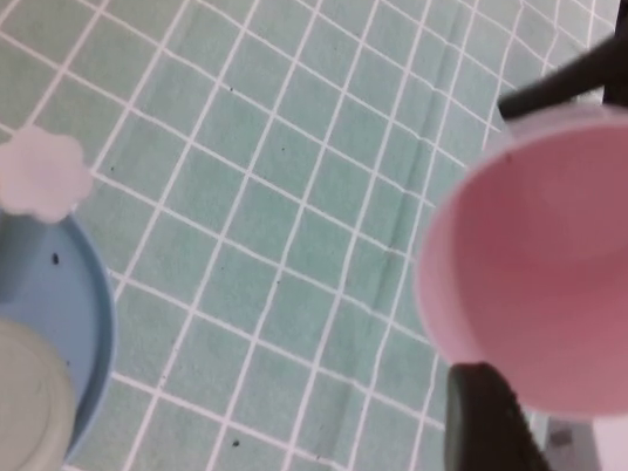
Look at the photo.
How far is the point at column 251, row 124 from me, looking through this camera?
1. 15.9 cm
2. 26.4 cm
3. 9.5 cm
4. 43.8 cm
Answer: 4
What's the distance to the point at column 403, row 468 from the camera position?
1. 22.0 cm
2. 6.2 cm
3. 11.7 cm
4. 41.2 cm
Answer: 4
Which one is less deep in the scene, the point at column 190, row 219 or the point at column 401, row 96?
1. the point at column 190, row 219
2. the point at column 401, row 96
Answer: 1
